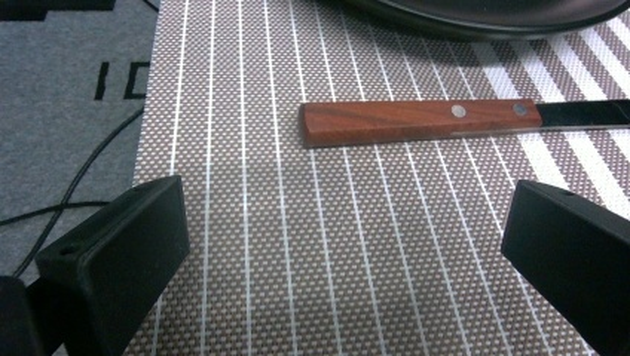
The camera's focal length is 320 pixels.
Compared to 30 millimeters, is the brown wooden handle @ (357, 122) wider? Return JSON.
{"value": false}
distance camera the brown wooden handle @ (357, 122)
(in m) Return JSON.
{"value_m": 0.122}
